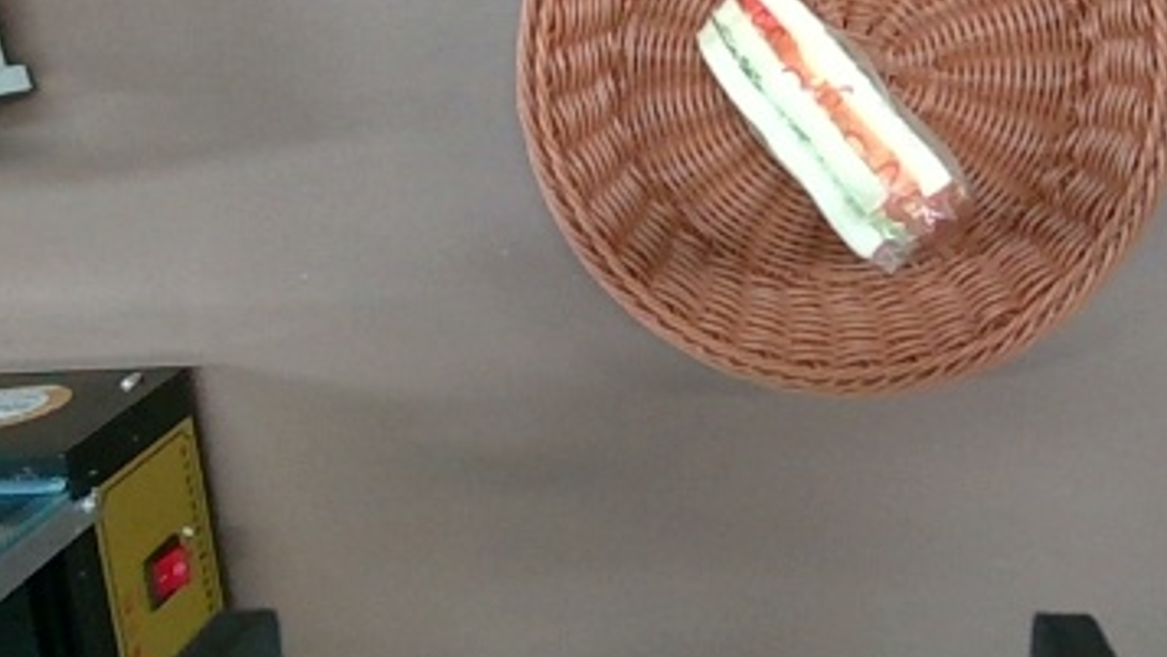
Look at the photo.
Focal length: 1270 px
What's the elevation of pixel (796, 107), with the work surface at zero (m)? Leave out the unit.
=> 0.088
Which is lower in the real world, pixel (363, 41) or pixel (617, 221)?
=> pixel (363, 41)
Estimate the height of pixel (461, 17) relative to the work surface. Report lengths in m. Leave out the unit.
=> 0.000
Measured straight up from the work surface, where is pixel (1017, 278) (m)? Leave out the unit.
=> 0.037
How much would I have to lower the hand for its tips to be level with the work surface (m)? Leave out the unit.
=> 0.463
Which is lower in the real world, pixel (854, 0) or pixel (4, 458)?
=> pixel (854, 0)
